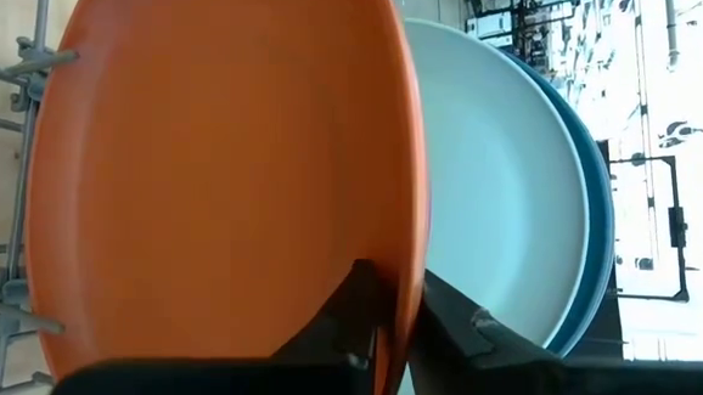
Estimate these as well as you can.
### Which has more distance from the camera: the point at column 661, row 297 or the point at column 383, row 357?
the point at column 661, row 297

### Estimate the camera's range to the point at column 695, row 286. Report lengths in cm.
around 239.3 cm

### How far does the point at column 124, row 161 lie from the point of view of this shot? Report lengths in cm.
around 16.8 cm

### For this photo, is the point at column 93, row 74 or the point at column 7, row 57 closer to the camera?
the point at column 93, row 74

